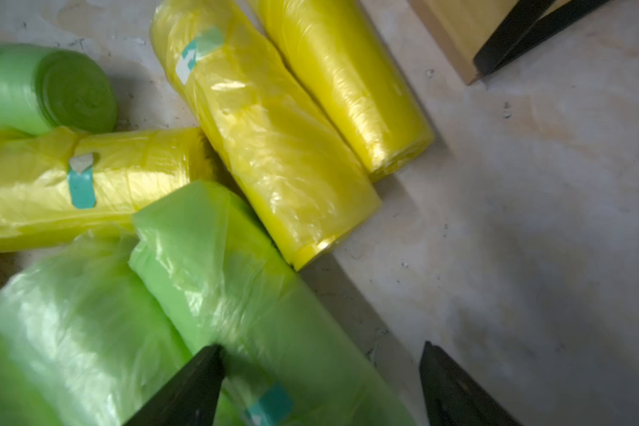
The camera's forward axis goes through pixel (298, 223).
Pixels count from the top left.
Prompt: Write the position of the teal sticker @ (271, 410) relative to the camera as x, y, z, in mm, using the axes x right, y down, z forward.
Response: (-14, 60, 83)

